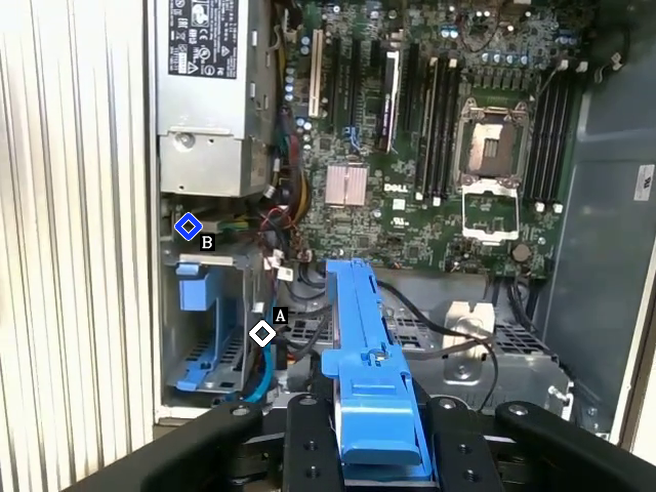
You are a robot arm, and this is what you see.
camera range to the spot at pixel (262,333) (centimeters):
41.1
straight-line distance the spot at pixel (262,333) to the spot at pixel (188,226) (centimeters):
13.1
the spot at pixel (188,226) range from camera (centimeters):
35.7
